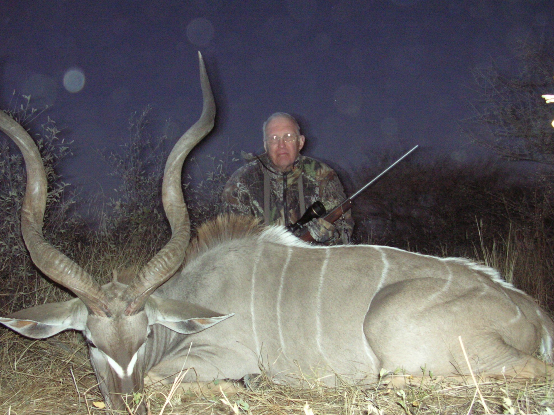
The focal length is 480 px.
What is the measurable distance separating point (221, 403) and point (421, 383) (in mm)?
848

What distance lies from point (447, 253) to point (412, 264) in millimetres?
5255

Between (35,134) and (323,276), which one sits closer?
(323,276)

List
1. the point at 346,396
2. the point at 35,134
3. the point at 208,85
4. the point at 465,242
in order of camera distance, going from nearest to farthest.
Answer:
the point at 346,396
the point at 208,85
the point at 35,134
the point at 465,242

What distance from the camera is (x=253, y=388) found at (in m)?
2.30

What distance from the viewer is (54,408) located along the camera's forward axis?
86.9 inches

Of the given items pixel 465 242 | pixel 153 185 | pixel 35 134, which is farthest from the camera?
pixel 465 242

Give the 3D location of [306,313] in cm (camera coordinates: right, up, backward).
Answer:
(15, -54, -248)

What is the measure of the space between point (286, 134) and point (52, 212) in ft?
7.04

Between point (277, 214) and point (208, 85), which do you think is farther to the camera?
point (277, 214)

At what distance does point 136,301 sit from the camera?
2180mm

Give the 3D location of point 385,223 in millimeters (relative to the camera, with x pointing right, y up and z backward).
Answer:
(2357, -348, -10480)

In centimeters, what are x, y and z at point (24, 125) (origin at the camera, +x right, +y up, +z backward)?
(-209, 68, -395)

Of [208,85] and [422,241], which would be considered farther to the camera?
[422,241]

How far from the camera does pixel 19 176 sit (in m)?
3.70

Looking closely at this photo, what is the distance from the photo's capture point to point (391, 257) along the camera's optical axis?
256 cm

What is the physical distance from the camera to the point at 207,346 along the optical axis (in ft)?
8.30

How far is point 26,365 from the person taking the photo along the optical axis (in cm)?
274

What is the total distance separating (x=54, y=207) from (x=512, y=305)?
3610 mm

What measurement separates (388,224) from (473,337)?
8.44 m

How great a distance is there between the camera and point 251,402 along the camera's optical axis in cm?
211

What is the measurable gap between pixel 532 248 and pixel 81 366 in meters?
4.83

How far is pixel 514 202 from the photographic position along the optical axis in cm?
755
